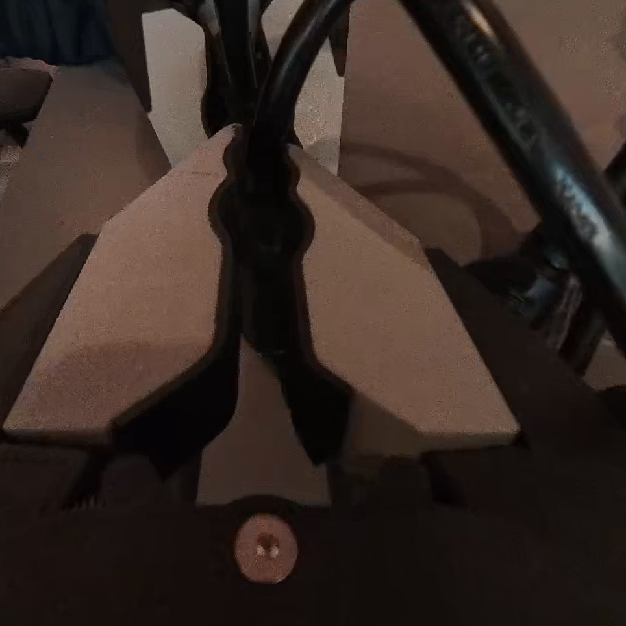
camera to the spot at pixel (300, 137) distance pls
[centimeters]
19.1
What is the depth value of the spot at pixel (152, 86), in centimeters?
18.7
nearer the camera? the spot at pixel (299, 538) or the spot at pixel (97, 116)
spot at pixel (299, 538)
Depth estimate for the spot at pixel (364, 447), please. [centimeters]
7.5
I'd like the distance from the camera to the spot at pixel (565, 50). [centimeters]
27.4
the depth at the spot at pixel (467, 388), in centimeters?
7.5
Could you work out the distance between the spot at pixel (565, 50) and the spot at pixel (152, 86), in centimeters?
22.6
